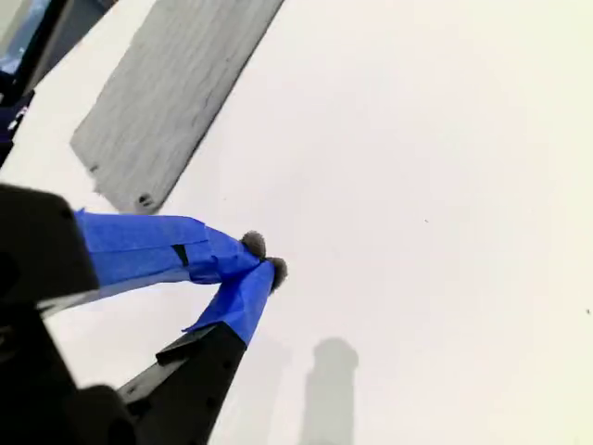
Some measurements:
How far from the camera would you say the spot at pixel 52,170 is in cm?
=> 55.6cm
The towel at 177,83 is less than 20cm from camera, true? (Y/N)
=> N
Depth check: which is nearer the camera, the spot at pixel 577,97 or the spot at pixel 252,135?
=> the spot at pixel 577,97
Give the depth of the spot at pixel 329,298 relative to the camera. Measure in cm.
=> 20.2cm
Which has the larger distance to the camera, the spot at pixel 522,19 or the spot at pixel 326,51?
=> the spot at pixel 326,51
Depth reading at the spot at pixel 459,119 in cm?
=> 19.3cm
What's the 3D distance the towel at 177,83 to the spot at pixel 459,119 in cm?
=> 29.4cm
